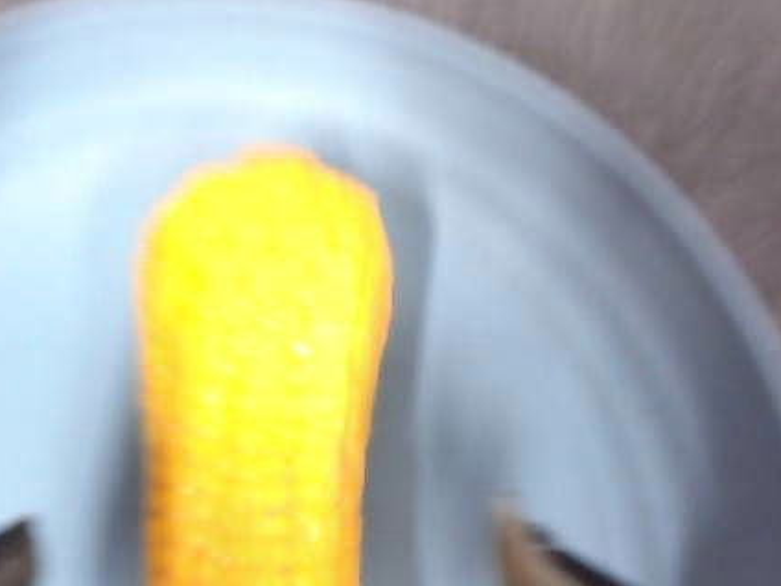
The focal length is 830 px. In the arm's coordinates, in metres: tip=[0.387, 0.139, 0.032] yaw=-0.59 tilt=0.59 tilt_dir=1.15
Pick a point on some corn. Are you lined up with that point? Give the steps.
Corn: at (260, 548)
Going straight down, the gripper lands at: (269, 537)
Gap right in the image ~ 0.001 m
Gap up in the image ~ -0.001 m
Image right, in the arm's axes = (cos(yaw), sin(yaw)) = (cos(-0.59), sin(-0.59)) = (0.831, -0.556)
Image up, in the arm's axes = (-sin(yaw), cos(yaw)) = (0.556, 0.831)
Move = gap right * image right + gap up * image up = 0.001 * (0.831, -0.556) + (-0.001) * (0.556, 0.831) = (0.000, -0.001) m
New position = tip + move = (0.387, 0.139) + (0.000, -0.001) = (0.387, 0.138) m
Length of the move = sqrt(0.000**2 + (-0.001)**2) = 0.001 m
Lined up (within 0.02 m)? 0.001 < 0.02, so yes
